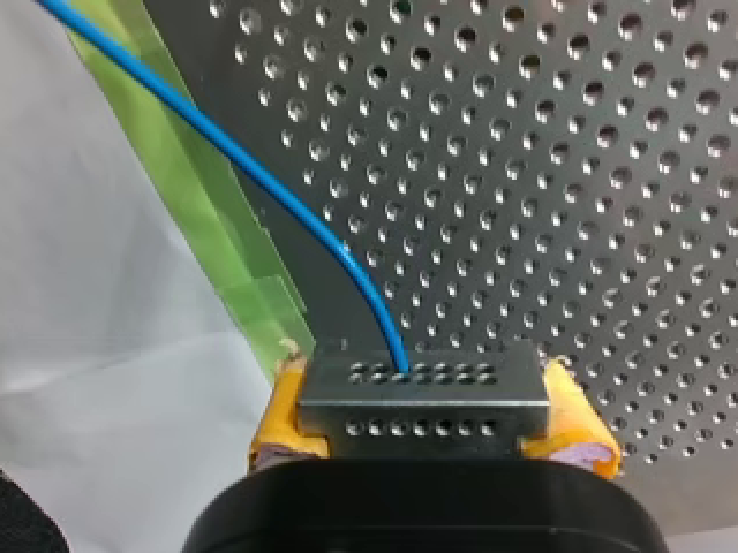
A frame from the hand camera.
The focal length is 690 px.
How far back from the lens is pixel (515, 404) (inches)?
4.2 inches.
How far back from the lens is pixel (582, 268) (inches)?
12.8 inches.
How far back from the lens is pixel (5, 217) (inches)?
15.2 inches.
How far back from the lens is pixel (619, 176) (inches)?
11.9 inches.
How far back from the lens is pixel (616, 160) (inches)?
11.6 inches.
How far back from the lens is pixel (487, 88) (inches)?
11.5 inches.
